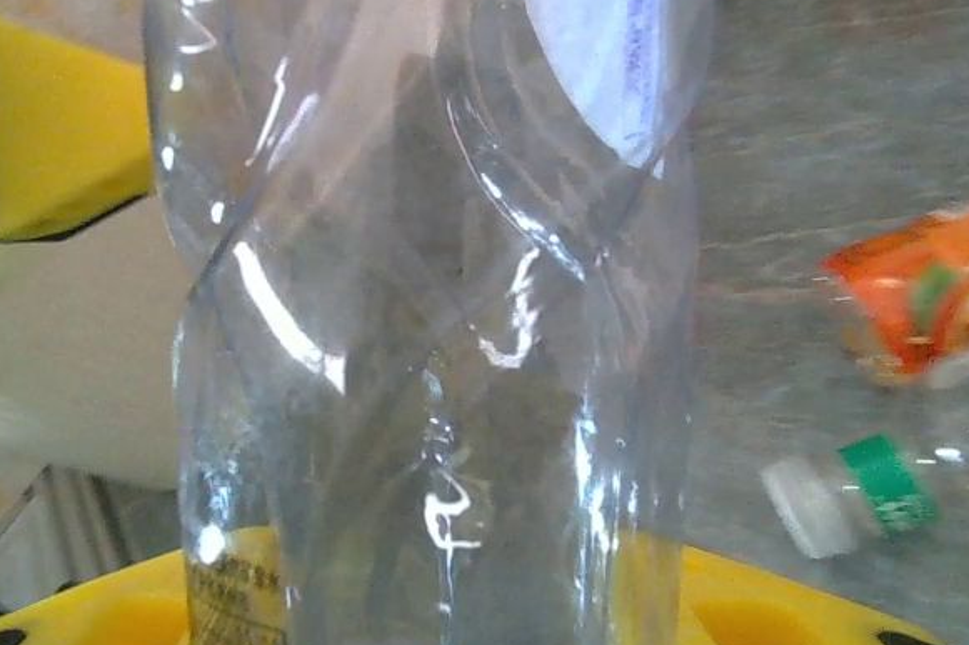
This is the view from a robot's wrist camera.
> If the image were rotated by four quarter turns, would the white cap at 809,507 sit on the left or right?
right
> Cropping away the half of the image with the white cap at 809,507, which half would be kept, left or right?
left
